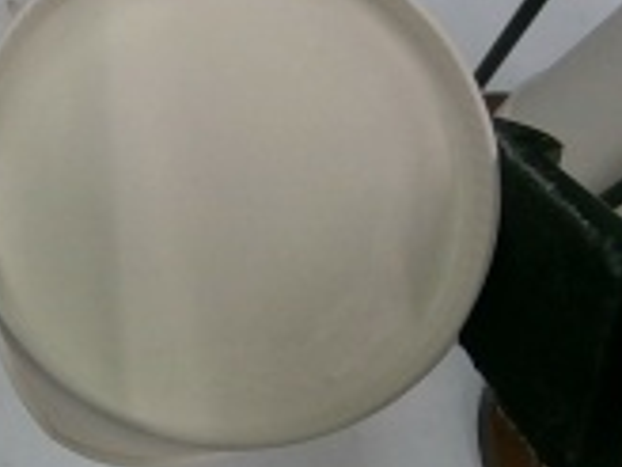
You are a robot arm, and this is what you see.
Question: The spot at pixel (426, 244): less than 73 millimeters from camera? (yes/no)
Answer: no

Question: Estimate the camera's range to the spot at pixel (263, 389). Measure in mm. No need to be exact.
Answer: 93 millimeters

Question: How far does the camera sit from the spot at pixel (115, 55), in mm? No need to be exact.
Answer: 98 millimeters

Question: Looking at this photo, what's the depth of the spot at pixel (290, 36), in mm? No need to be exact.
Answer: 104 millimeters

Question: Does the spot at pixel (142, 320) fall at a range of less than 50 millimeters from the camera? (yes/no)
Answer: no

Question: In this picture, how far from the camera is the spot at pixel (430, 100), in mm? No need to be exact.
Answer: 105 millimeters

Question: I want to know how far the spot at pixel (115, 354) is from the camera. Measure in mm. No need to be exact.
Answer: 90 millimeters

Question: Now find how far the spot at pixel (426, 244) is from the spot at pixel (290, 36). Measure in mm. No need to be exact.
Answer: 30 millimeters

